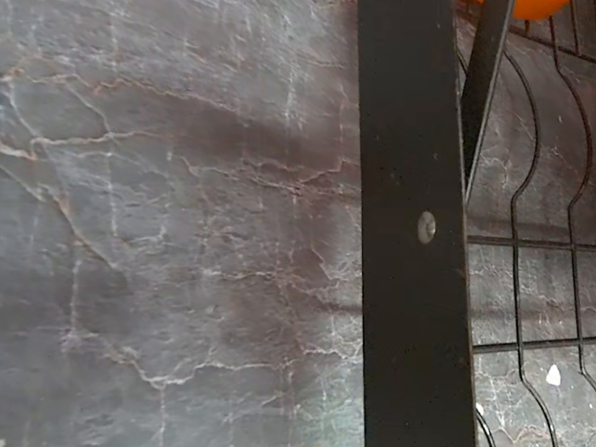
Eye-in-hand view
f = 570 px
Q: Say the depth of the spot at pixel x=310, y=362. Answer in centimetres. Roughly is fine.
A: About 20 cm.
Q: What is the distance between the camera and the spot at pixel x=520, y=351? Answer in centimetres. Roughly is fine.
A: 23 cm.
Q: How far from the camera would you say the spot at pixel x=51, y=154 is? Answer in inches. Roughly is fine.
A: It's about 7 in away.
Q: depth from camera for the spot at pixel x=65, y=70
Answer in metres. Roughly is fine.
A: It's roughly 0.18 m from the lens.
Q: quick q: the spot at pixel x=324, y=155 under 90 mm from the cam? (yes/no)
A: no
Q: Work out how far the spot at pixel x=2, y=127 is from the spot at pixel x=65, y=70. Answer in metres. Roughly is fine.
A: roughly 0.02 m
